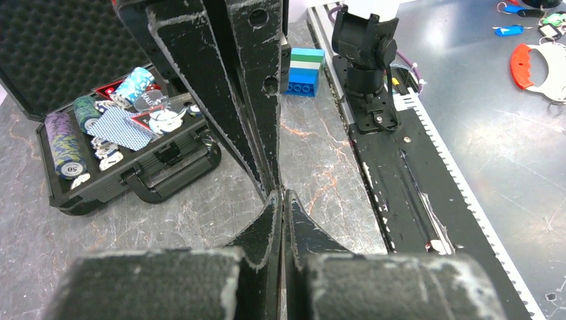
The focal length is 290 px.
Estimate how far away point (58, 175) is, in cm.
42.0
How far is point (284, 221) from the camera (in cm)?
10.8
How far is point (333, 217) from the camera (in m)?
0.393
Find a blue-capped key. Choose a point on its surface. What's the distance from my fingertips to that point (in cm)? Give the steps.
Where the fingertips would meet: at (283, 197), depth ≈ 14.9 cm
Blue-capped key: at (512, 30), depth ≈ 55.1 cm
Ahead = object depth - fingertip depth = 55.1 - 14.9 = 40.2 cm
Right of the fingertips ≈ 43.5 cm
Down from the fingertips ≈ -27.0 cm
Straight-line distance = √(ahead² + right² + down²) = √(40.2² + 43.5² + (-27.0)²) = 65.1 cm
